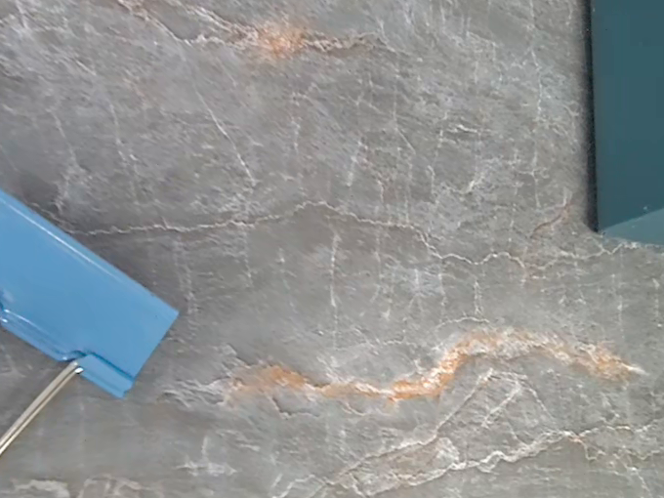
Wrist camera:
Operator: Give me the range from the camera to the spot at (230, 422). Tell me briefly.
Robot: Depth: 18.8 cm.
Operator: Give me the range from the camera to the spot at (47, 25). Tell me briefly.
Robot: Depth: 19.2 cm.
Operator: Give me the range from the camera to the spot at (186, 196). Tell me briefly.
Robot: Depth: 19.8 cm.
